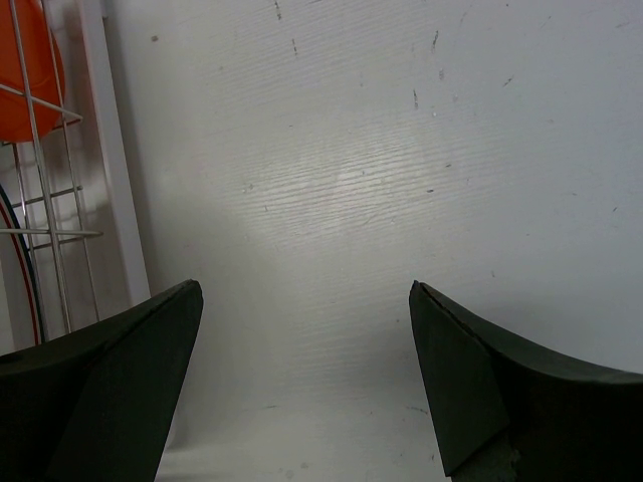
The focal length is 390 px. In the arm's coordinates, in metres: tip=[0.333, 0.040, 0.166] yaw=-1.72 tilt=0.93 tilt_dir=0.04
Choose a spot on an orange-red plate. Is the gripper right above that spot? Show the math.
Orange-red plate: pixel (42, 66)
Spot straight below the gripper: (362, 273)
Offset right in the picture ≈ -0.210 m
Offset up in the picture ≈ 0.141 m
Picture right, in the arm's axes = (cos(yaw), sin(yaw)) = (cos(-1.72), sin(-1.72)) = (-0.149, -0.989)
Picture up, in the arm's axes = (-sin(yaw), cos(yaw)) = (0.989, -0.149)
Move = offset right * picture right + offset up * picture up = -0.210 * (-0.149, -0.989) + 0.141 * (0.989, -0.149) = (0.171, 0.187) m
Target = tip + move = (0.333, 0.040) + (0.171, 0.187) = (0.504, 0.227) m
Distance to move = sqrt(0.171^2 + 0.187^2) = 0.253 m
Lined up (within 0.02 m)? 0.253 >= 0.02, so no
